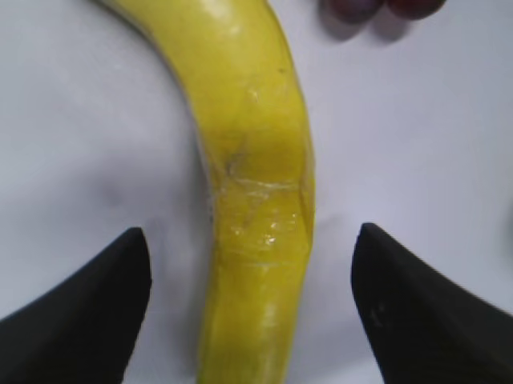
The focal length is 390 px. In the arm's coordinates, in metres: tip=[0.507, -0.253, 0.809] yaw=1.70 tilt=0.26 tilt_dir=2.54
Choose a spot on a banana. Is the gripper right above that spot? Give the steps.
Banana: at (257, 161)
Going straight down, the gripper lands at: (254, 259)
Error right in the image ~ -0.001 m
Error up in the image ~ 0.032 m
Image right, in the arm's axes = (cos(yaw), sin(yaw)) = (cos(1.70), sin(1.70)) = (-0.129, 0.992)
Image up, in the arm's axes = (-sin(yaw), cos(yaw)) = (-0.992, -0.129)
Move = error right * image right + error up * image up = -0.001 * (-0.129, 0.992) + 0.032 * (-0.992, -0.129) = (-0.032, -0.005) m
Target = tip + move = (0.507, -0.253) + (-0.032, -0.005) = (0.475, -0.258) m
Length of the move = sqrt((-0.032)**2 + (-0.005)**2) = 0.032 m
Lined up (within 0.02 m)? 0.032 >= 0.02, so no
